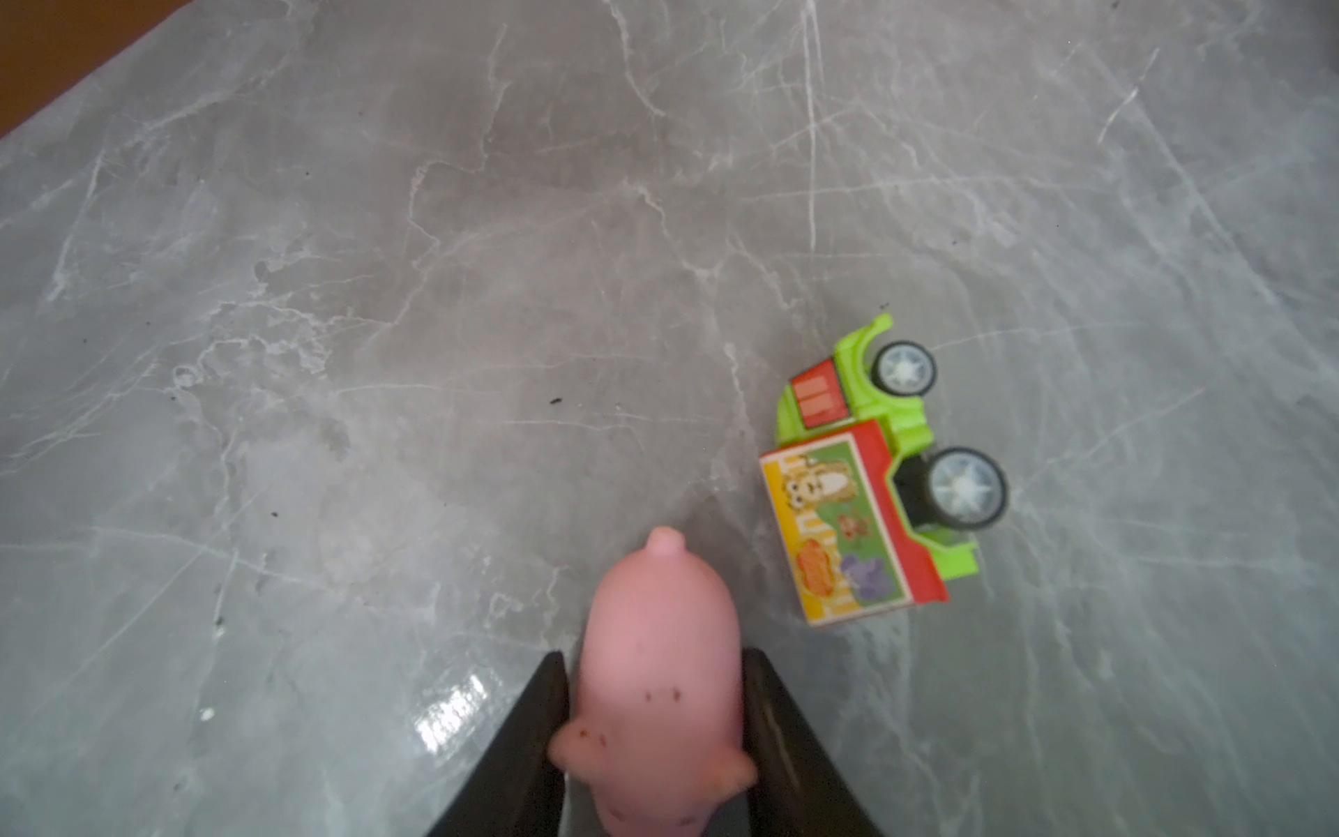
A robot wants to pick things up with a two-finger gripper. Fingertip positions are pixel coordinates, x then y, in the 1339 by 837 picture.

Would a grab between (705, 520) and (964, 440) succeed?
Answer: Yes

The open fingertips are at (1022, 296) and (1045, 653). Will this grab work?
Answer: No

